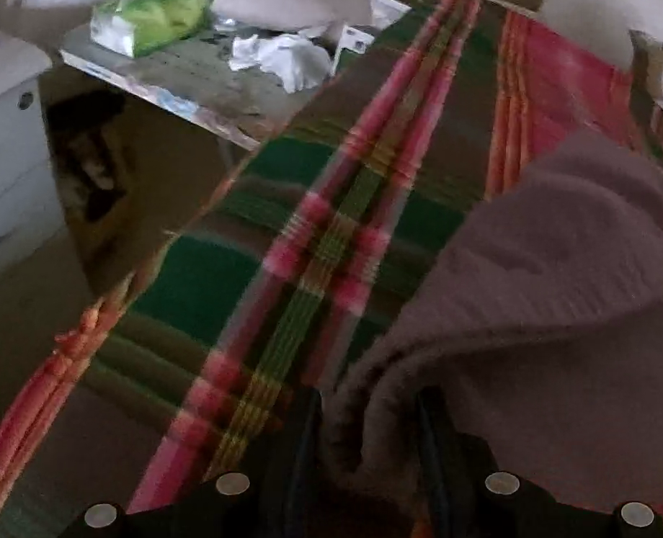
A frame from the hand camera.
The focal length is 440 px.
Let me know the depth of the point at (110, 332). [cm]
13.3 cm
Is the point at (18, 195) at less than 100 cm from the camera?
Yes
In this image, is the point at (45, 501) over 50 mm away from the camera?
Yes
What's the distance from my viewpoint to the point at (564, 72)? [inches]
15.5 in
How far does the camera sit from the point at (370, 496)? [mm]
117 mm
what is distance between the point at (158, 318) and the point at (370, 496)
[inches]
3.4 in
